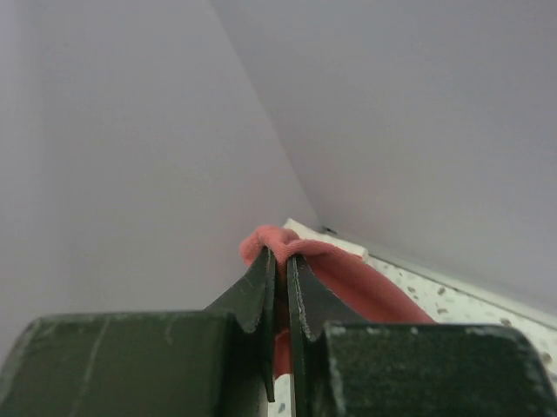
- the spot at pixel (368, 285) camera depth: 155 mm.
- line length the spot at pixel (138, 210) to the spot at pixel (134, 159): 104 mm.
- distance camera to the spot at pixel (134, 159): 668 mm.
- the spot at pixel (494, 263) depth from viewpoint: 621 mm.
- measured depth of the spot at pixel (460, 257): 676 mm.
